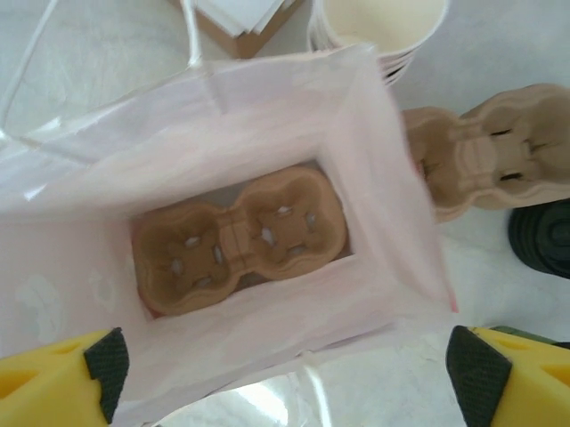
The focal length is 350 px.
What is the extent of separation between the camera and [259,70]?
15.1cm

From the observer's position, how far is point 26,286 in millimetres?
198

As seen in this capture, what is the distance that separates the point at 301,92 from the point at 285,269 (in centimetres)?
20.1

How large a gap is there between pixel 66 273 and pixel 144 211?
0.403ft

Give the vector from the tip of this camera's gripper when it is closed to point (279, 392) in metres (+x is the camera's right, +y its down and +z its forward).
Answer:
(-0.003, 0.166, 0.299)

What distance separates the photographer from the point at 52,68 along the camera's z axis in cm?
40.1

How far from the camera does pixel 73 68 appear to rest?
0.401 meters

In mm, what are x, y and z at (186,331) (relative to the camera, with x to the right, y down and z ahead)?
(-76, 94, 281)

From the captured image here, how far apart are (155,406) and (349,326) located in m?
0.104

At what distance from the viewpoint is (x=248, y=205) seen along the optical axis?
1.205 feet

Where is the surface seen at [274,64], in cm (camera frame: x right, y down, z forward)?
(-0.3, -6.3, 14.6)

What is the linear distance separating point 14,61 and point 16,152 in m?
0.354

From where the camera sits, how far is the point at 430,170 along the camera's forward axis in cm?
34.4

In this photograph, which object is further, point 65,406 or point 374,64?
point 374,64

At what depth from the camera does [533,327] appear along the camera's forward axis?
0.394 meters

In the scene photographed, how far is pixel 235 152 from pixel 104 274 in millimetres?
146

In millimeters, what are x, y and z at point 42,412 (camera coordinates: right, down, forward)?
(-43, 36, 63)

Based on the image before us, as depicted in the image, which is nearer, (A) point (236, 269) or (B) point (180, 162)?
(B) point (180, 162)

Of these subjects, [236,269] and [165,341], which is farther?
[236,269]

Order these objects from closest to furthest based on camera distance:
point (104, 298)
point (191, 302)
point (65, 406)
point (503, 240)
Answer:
1. point (65, 406)
2. point (104, 298)
3. point (191, 302)
4. point (503, 240)

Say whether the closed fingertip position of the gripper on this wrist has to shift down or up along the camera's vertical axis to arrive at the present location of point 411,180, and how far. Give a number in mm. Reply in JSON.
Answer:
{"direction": "up", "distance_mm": 49}

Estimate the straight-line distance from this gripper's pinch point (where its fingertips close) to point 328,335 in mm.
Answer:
87

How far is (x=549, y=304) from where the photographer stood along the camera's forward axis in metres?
0.395

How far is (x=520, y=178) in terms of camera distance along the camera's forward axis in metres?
0.345

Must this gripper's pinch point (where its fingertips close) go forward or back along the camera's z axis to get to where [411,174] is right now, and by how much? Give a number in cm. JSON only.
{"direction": "forward", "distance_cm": 4.5}

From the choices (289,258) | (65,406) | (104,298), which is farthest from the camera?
(289,258)

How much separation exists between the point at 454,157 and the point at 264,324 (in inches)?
8.79
